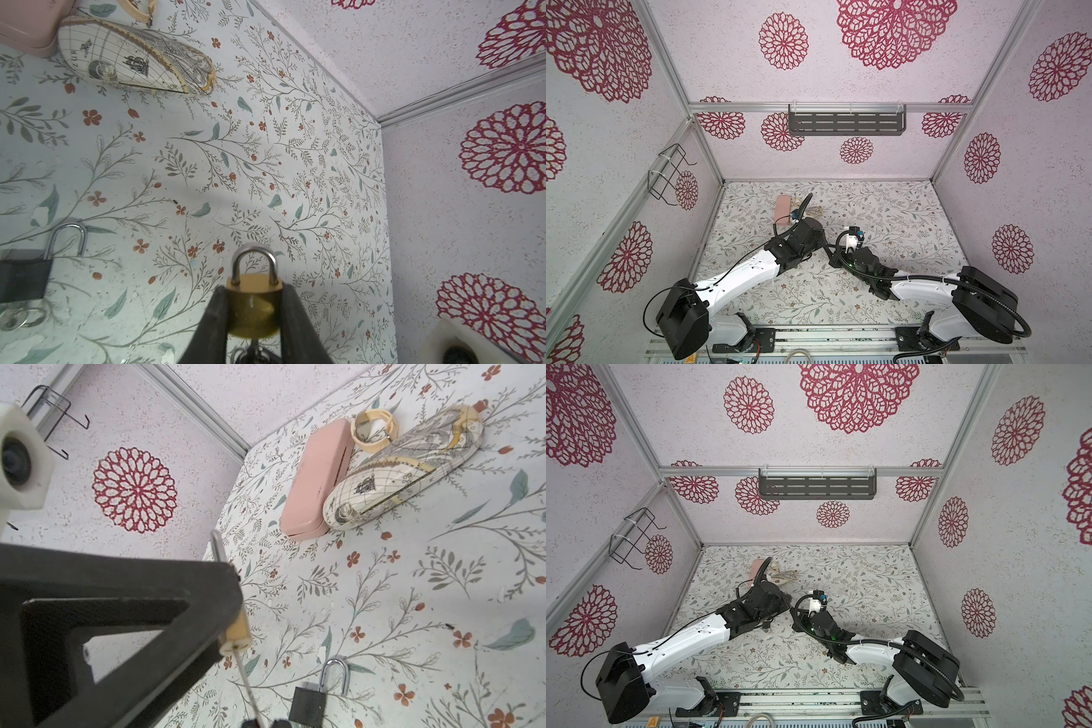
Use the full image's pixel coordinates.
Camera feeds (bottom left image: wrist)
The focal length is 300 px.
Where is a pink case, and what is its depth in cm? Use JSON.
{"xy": [316, 477], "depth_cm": 38.3}
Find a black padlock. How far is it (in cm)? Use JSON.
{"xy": [308, 706], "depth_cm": 26.1}
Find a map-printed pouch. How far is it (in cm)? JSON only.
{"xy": [403, 468], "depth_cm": 27.1}
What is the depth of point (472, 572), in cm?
22.2
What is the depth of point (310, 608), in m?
0.329
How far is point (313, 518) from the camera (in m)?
0.353
